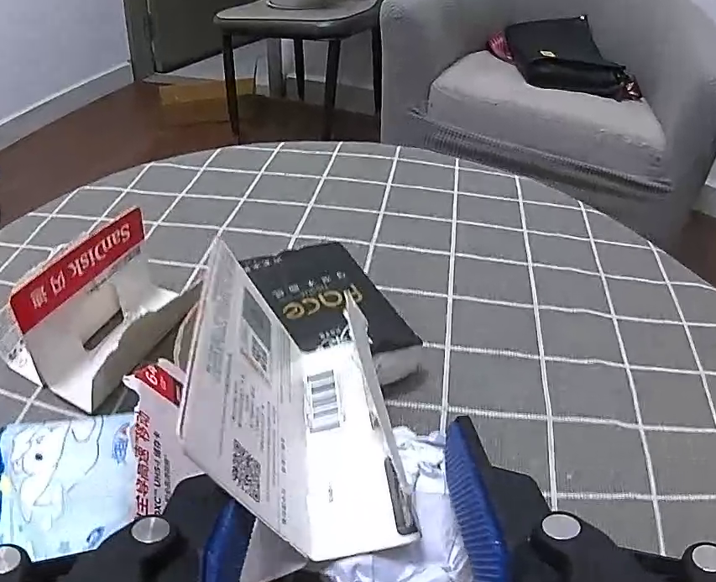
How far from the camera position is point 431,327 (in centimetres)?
22.1

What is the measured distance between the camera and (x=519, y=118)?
0.91 metres

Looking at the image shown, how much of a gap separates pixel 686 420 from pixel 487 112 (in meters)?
0.86

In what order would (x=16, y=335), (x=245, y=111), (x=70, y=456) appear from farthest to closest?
(x=245, y=111), (x=16, y=335), (x=70, y=456)

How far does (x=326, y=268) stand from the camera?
21.2cm

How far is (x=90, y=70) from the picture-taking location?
6.406 ft

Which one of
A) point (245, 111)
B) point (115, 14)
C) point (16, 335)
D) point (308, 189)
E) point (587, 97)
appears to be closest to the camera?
point (16, 335)

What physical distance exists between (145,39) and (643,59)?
2131mm

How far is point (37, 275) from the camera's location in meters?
0.17

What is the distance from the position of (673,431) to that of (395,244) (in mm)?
163

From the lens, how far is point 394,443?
130mm

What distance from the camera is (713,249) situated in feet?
3.97

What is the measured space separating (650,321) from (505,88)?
2.844ft

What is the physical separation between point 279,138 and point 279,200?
134.9cm

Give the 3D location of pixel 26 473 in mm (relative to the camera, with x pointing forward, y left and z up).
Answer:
(129, 103, -57)

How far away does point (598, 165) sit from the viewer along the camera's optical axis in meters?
0.89

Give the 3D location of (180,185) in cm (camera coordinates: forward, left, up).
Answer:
(31.2, 11.4, 6.8)

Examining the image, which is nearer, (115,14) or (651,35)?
(651,35)

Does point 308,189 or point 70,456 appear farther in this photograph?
point 308,189

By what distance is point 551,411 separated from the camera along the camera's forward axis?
0.614ft

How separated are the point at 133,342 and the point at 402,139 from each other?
0.95 m

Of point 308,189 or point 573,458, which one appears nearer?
point 573,458

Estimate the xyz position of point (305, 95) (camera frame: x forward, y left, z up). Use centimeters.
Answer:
(179.8, 19.4, 71.9)
